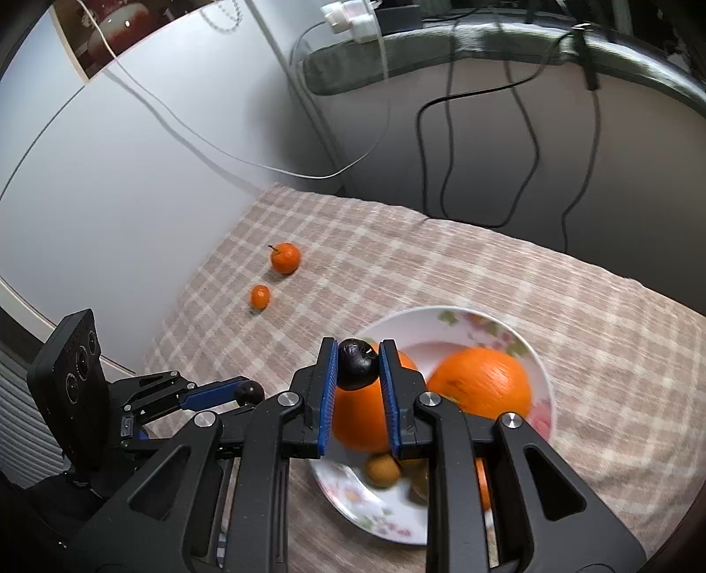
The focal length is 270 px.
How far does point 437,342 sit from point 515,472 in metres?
0.158

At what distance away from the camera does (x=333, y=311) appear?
275 millimetres

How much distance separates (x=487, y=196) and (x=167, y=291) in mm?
555

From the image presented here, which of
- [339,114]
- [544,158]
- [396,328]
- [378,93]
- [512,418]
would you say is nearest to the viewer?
[512,418]

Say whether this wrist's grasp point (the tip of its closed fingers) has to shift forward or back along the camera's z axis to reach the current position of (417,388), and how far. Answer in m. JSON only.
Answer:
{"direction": "back", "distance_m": 0.045}

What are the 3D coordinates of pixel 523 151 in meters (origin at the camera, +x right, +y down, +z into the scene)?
(0.222, -0.165, 0.275)

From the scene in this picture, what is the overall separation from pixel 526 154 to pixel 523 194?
0.066 m

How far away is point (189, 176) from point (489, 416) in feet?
1.577

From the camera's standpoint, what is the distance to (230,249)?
41.4 centimetres

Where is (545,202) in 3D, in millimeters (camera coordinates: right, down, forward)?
(274, -108, 306)

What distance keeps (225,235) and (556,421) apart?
51.7 centimetres

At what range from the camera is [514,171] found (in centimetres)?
30.8

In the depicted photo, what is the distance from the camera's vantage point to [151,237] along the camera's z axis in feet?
1.127

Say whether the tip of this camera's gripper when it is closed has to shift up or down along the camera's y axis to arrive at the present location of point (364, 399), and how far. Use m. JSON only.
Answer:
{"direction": "down", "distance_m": 0.032}

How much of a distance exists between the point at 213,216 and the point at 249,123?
17.9 centimetres

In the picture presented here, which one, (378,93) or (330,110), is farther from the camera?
(330,110)

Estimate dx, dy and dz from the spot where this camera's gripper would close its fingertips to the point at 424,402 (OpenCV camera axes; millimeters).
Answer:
(20, 1, -55)

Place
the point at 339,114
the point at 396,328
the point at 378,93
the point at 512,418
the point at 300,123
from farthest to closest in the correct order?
the point at 300,123 → the point at 339,114 → the point at 378,93 → the point at 396,328 → the point at 512,418

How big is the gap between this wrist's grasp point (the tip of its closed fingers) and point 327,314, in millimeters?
148

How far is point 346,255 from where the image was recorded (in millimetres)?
309

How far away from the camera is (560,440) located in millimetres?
130

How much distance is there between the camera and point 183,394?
16.3 centimetres

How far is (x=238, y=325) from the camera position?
1.022ft

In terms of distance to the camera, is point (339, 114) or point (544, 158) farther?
point (339, 114)

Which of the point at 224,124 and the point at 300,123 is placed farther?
the point at 300,123

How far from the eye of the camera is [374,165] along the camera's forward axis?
0.490 m

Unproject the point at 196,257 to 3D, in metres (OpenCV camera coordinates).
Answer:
(-0.277, -0.036, 0.418)
